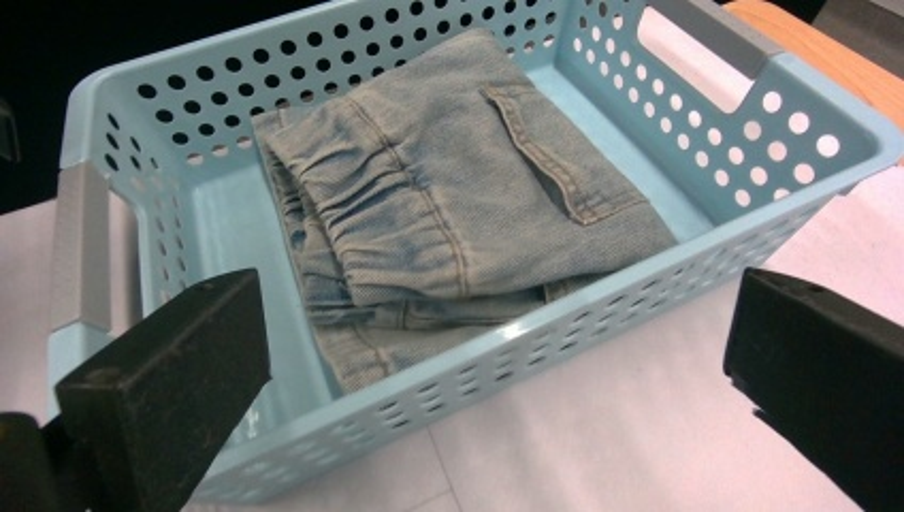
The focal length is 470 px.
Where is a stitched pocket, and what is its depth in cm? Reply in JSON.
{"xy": [589, 188], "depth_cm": 21.4}
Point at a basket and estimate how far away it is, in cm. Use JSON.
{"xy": [738, 156], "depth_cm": 22.3}
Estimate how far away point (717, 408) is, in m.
0.197
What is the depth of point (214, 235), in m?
0.265
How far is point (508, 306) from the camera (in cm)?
19.0
